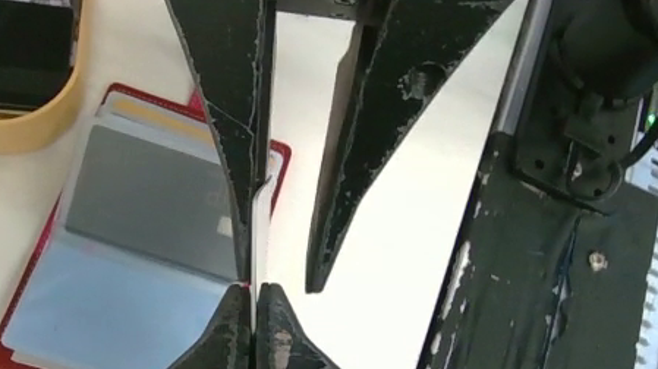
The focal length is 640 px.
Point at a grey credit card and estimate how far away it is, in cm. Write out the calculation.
Position in the image: (147, 207)
Opposite edges: (147, 255), (180, 150)
Size in the image = √((180 - 147)² + (255 - 150)²) = 110 px
True size ≈ 5.2 cm
Depth = focal length × true size / size in the image = 640 × 5.2 / 110 = 30.3 cm
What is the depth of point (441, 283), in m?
0.344
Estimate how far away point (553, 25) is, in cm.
40.5
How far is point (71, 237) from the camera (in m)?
0.299
